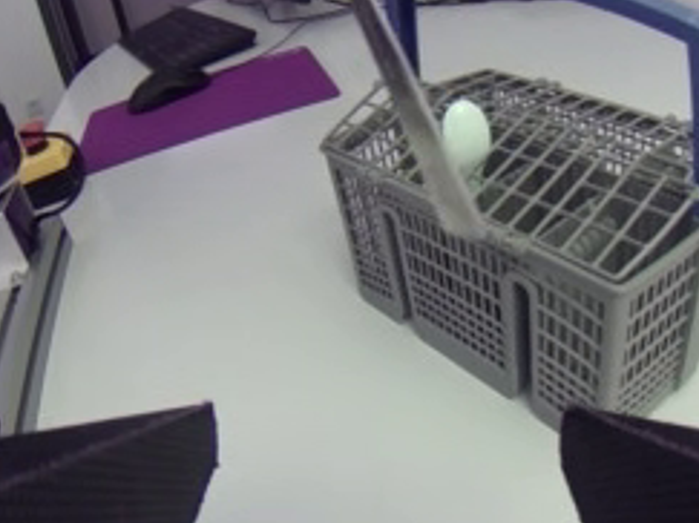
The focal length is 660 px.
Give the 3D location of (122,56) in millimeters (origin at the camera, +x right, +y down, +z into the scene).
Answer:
(-463, -411, 1222)

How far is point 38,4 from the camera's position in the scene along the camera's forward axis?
2.548 meters

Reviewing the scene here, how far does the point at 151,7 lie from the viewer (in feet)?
13.788

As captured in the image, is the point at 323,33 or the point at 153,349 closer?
the point at 153,349

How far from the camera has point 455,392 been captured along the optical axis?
1.222 ft

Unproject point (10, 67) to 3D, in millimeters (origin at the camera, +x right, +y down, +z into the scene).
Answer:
(-1567, -875, 2620)

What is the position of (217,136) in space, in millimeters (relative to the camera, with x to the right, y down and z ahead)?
(-157, -147, 753)

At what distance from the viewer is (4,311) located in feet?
1.541

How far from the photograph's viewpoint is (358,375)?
40.1cm

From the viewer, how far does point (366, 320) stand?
0.441m

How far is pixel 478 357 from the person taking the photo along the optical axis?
0.365 meters

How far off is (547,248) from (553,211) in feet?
0.074

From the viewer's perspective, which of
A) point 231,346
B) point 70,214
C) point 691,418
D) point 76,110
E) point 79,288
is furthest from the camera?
point 76,110

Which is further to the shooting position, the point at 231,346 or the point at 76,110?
the point at 76,110

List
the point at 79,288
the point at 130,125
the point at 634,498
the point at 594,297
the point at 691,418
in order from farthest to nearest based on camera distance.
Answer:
the point at 130,125 → the point at 79,288 → the point at 691,418 → the point at 594,297 → the point at 634,498

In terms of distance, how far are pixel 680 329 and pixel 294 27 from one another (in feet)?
3.105

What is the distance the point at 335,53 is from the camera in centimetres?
92.1

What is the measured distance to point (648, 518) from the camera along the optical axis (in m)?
0.074

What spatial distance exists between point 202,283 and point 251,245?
0.056 metres

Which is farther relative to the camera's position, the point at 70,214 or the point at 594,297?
the point at 70,214

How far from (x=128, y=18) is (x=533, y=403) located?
4.600m

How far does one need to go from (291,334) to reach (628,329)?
0.789ft

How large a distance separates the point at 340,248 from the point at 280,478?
216mm
